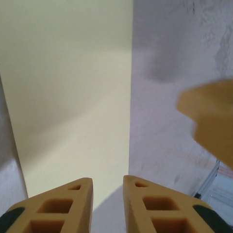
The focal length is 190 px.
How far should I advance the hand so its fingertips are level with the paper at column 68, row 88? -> 0.038m.
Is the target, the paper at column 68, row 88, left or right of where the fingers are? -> Left.
